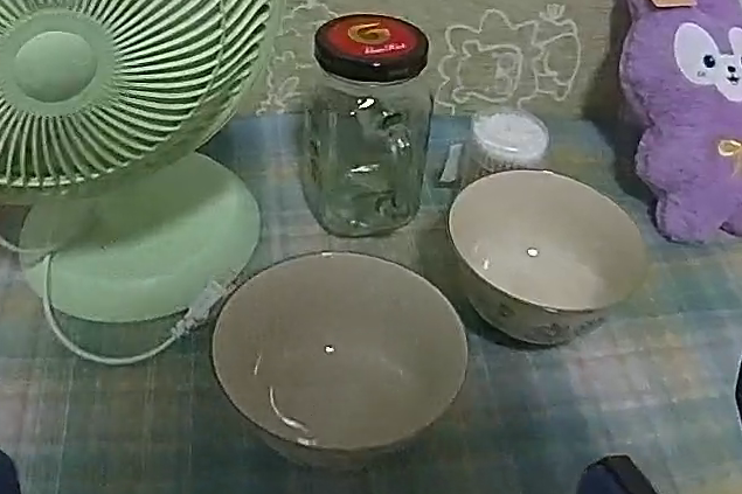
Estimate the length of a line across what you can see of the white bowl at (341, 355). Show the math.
Physical size ≈ 12.0 cm
Opposite edges: (263, 269), (417, 436)
Size in pixels = √((417 − 263)² + (436 − 269)²) = 227 px
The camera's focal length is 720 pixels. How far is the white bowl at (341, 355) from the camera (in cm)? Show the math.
Distance from the camera = focal length × physical size / size in pixels = 720 × 12.0 / 227 = 38.1 cm
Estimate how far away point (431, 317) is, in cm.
37.3
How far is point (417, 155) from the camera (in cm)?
46.1
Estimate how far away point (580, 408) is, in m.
0.401
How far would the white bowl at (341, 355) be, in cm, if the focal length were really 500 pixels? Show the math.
Distance from the camera = focal length × physical size / size in pixels = 500 × 12.0 / 227 = 26.4 cm
